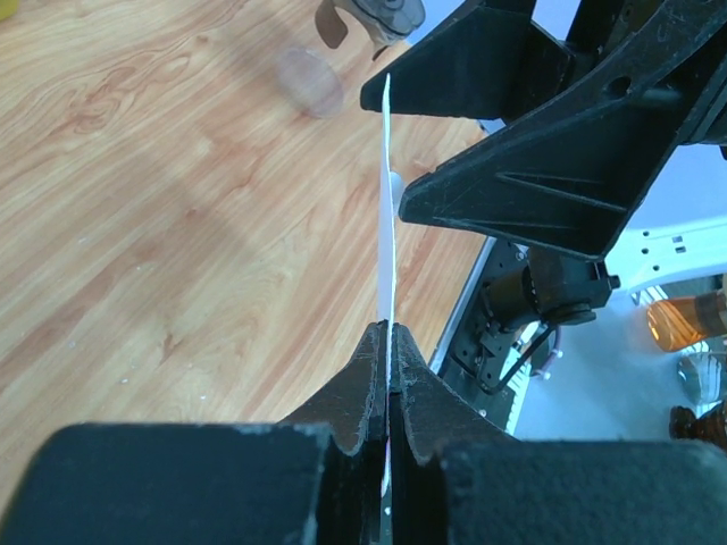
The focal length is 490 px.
Is pixel 218,76 more distant from the camera than 0.9 metres? (yes/no) no
Find the distance between pixel 637,202 and the camera. Report lengths in metres. Around 0.165 metres.
In terms of depth, which comes first from the camera: pixel 285,351 or pixel 136,387? Pixel 136,387 is nearer.
Depth reading at pixel 303,350? Report lengths in metres. Roughly 0.425 metres.
